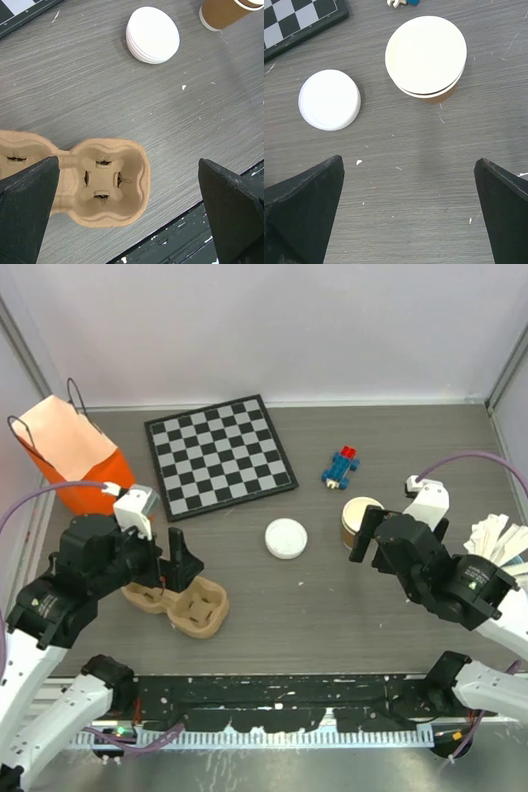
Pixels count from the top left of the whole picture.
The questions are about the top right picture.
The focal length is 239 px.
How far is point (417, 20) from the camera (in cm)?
26.1
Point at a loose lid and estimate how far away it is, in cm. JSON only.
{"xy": [329, 99], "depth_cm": 36.4}
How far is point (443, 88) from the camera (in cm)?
25.0
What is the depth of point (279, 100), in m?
0.413
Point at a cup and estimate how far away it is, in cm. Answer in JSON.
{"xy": [426, 55], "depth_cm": 25.5}
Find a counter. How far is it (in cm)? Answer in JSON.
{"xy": [513, 110], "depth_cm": 33.2}
